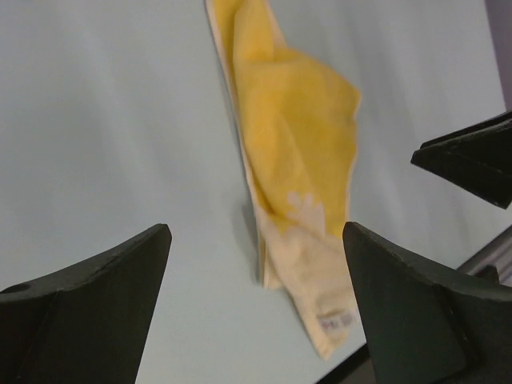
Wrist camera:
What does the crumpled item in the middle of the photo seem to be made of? Soft fabric.
Is the towel at pixel x=298, y=128 located on the left relative to the gripper in this image? Answer in JSON. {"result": false}
What is the projected distance from the fingertips to the towel at pixel x=298, y=128 along the approach direction? Use m. Answer in JSON. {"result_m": 0.193}
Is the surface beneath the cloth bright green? No, it is pale grey.
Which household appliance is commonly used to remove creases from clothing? An iron.
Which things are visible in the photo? A cloth, a pale surface, and dark gripper parts.
